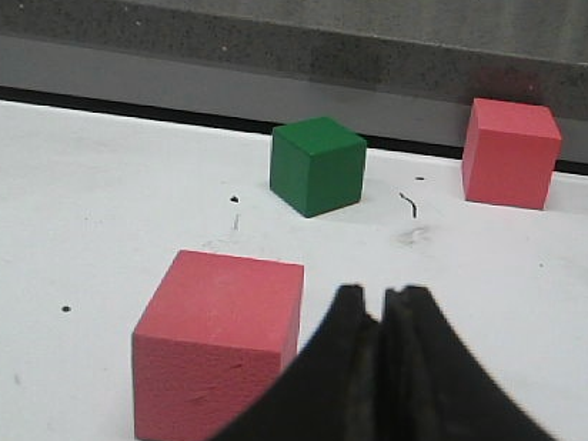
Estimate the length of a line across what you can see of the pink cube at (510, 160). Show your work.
Actual span ~ 8.0 cm
Endpoints: (504, 205), (518, 103)
Span in the image = sqrt((518 - 504)**2 + (205 - 103)**2) = 103 px
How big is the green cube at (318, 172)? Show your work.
Actual span ~ 6.8 cm
Endpoints: (318, 117), (318, 213)
Span in the image = 213 - 117 = 96 px
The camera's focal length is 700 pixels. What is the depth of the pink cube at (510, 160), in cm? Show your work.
Distance = focal length * actual span / span in the image = 700 * 8.0 / 103 = 54.4 cm
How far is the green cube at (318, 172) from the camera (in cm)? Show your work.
Distance = focal length * actual span / span in the image = 700 * 6.8 / 96 = 49.6 cm
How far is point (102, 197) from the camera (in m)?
0.467
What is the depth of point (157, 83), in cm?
57.3
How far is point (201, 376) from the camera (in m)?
0.277
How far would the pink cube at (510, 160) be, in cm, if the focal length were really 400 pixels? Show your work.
Distance = focal length * actual span / span in the image = 400 * 8.0 / 103 = 31.1 cm
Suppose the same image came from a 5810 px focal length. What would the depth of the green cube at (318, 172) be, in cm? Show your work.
Distance = focal length * actual span / span in the image = 5810 * 6.8 / 96 = 411.5 cm
